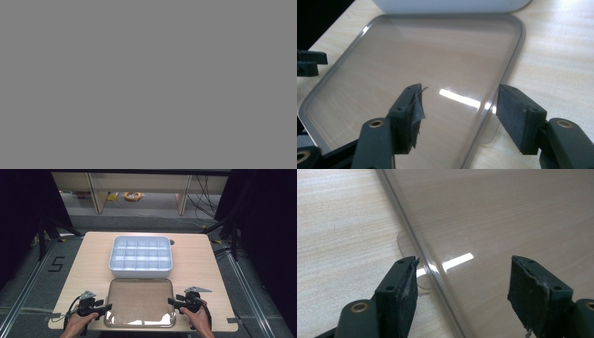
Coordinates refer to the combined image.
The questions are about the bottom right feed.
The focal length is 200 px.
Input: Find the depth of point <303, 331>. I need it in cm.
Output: 10.0 cm
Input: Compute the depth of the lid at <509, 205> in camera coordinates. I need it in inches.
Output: 7.2 in
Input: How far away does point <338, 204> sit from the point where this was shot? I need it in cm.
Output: 13.7 cm
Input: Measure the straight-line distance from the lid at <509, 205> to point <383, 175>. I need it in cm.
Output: 11.3 cm
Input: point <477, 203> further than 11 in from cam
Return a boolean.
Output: false
